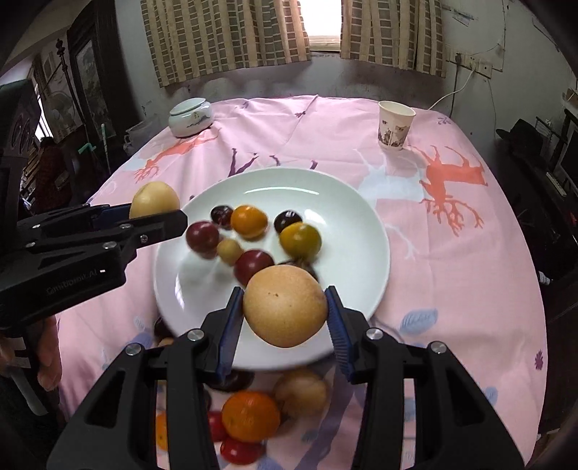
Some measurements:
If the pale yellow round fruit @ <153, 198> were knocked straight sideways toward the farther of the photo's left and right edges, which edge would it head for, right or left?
right
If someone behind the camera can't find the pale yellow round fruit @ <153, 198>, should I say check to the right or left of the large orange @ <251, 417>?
left
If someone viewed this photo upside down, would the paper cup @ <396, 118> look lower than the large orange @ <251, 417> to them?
yes
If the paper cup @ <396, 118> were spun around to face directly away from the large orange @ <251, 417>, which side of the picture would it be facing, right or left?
right
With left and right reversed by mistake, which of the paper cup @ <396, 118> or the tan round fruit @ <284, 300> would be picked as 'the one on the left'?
the paper cup
